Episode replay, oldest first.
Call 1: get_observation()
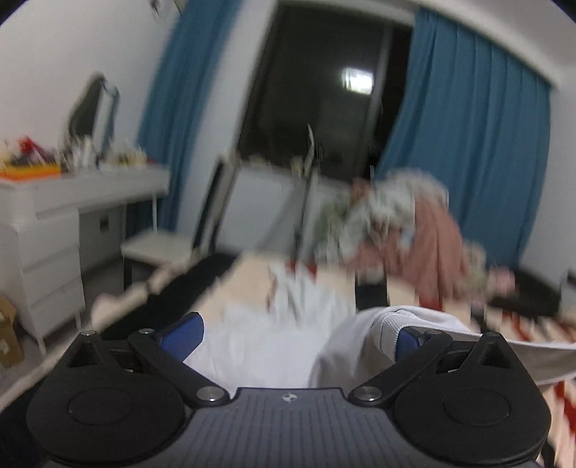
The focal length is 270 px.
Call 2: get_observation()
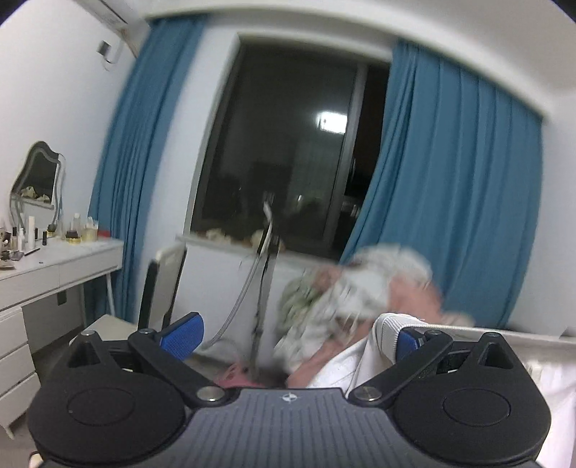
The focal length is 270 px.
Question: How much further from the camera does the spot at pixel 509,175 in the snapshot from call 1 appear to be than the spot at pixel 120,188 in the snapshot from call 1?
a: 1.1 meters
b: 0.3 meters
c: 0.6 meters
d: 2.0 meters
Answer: b: 0.3 meters

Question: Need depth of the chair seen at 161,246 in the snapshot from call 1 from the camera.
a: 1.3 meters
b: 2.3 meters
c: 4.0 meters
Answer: a: 1.3 meters

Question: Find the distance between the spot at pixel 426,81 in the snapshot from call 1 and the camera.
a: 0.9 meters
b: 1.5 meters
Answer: b: 1.5 meters

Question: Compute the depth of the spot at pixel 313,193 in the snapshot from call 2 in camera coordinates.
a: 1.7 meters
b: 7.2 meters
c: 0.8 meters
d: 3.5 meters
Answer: a: 1.7 meters

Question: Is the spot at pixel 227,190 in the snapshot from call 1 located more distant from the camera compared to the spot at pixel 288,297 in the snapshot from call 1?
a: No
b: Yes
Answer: b: Yes

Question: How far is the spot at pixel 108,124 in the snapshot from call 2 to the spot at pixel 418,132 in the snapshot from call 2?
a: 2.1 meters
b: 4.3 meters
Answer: a: 2.1 meters

